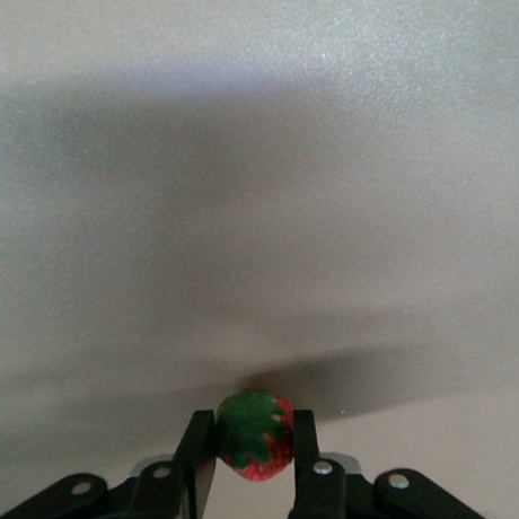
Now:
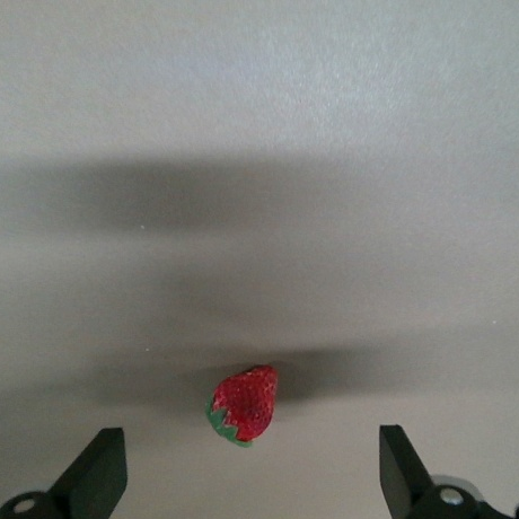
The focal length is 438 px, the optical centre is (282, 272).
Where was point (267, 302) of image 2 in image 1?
[468, 469]
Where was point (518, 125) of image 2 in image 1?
out of view
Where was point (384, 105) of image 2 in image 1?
out of view
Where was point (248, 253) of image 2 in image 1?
[451, 428]
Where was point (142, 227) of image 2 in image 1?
[337, 419]
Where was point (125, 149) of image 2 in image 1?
[320, 351]
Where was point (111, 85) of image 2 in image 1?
[305, 292]
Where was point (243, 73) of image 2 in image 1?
[455, 262]
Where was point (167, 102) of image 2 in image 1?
[368, 300]
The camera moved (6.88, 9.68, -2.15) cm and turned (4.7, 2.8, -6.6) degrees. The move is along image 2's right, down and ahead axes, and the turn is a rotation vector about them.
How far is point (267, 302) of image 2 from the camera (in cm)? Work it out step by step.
Same point in image 1: (468, 469)
Lens distortion: small
With the camera's turn undone = (468, 469) rotated by (-4.7, -2.8, 6.6) degrees = (424, 529)
Shift in y = 529 - 302 = 227 px
Pixels from centre = 529 - 272 = 257 px
Depth = (focal length · move down - pixels from centre · move ahead) / shift = (438 · 9.68 - 257 · (-2.15)) / 227 = (4239.84 - (-552.55)) / 227 = 4792.39 / 227 = 21.1 cm
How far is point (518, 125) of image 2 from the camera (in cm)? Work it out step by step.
Same point in image 1: out of view, so can't triangulate
Depth by eye ≈ 18.8 cm
